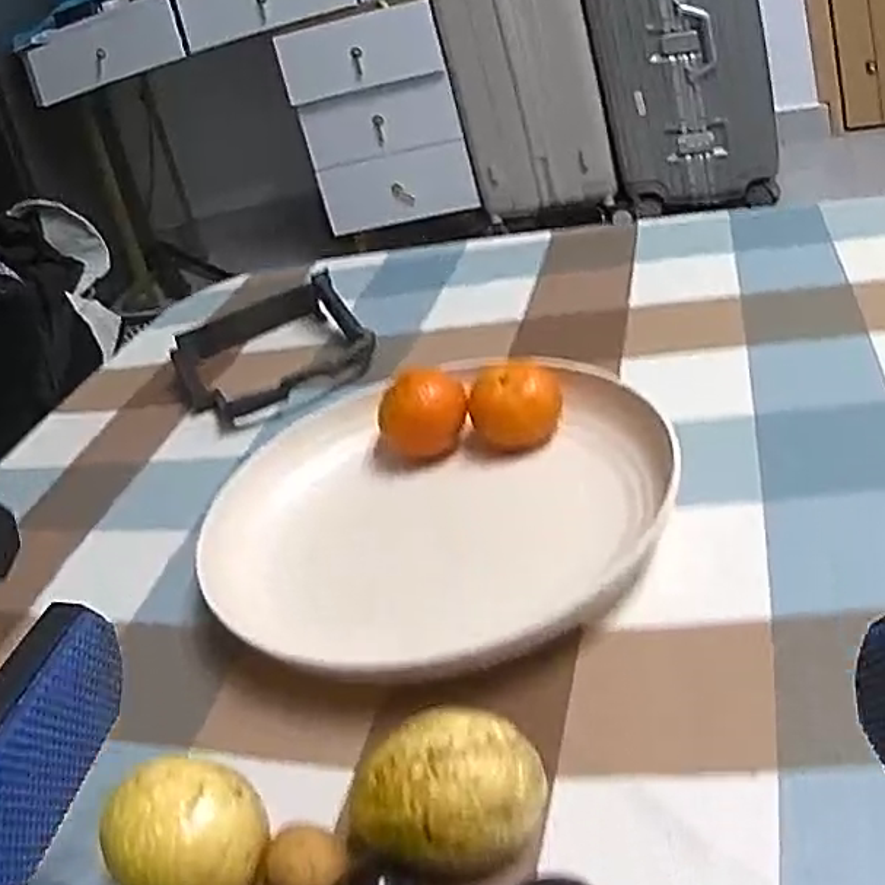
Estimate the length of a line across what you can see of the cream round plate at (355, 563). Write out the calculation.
Actual size: about 19.1 cm
Edges: (197, 562), (675, 489)
Size in the image = sqrt((675 - 197)^2 + (562 - 489)^2) = 484 px
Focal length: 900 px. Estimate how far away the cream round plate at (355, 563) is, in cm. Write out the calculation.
Distance from the camera = focal length * actual size / size in the image = 900 * 19.1 / 484 = 35.5 cm
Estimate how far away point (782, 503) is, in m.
0.332
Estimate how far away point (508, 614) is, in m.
0.310
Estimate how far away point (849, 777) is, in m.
0.218
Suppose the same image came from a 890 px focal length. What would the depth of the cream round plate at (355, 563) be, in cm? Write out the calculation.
Distance from the camera = focal length * actual size / size in the image = 890 * 19.1 / 484 = 35.1 cm
